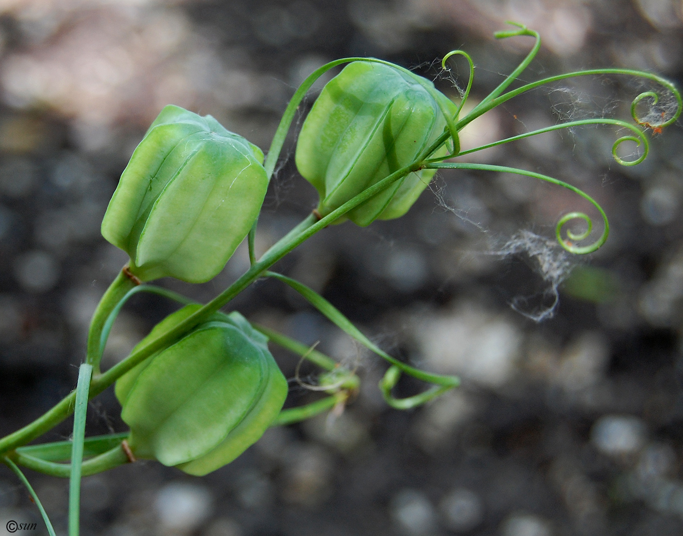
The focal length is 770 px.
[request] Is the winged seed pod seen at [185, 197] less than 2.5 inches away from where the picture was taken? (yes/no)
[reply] No
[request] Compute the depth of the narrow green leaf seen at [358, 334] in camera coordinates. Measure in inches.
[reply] 4.5
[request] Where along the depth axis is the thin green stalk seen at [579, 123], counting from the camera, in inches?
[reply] 4.1
